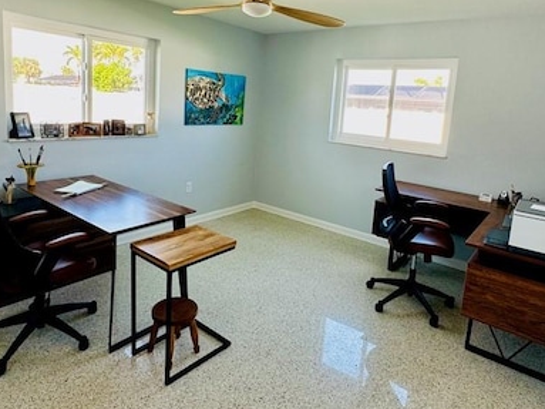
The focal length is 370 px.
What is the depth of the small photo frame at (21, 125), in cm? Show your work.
Endpoints: (21, 112), (21, 139)
True size ≈ 21.3 cm
Apparent size = 139 - 112 = 27 px
Depth = focal length * true size / apparent size = 370 * 21.3 / 27 = 291.9 cm
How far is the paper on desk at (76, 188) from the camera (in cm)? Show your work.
Endpoints: (54, 190), (105, 184)
True size ≈ 40.0 cm
Apparent size = sqrt((105 - 54)^2 + (190 - 184)^2) = 51 px
Depth = focal length * true size / apparent size = 370 * 40.0 / 51 = 290.2 cm
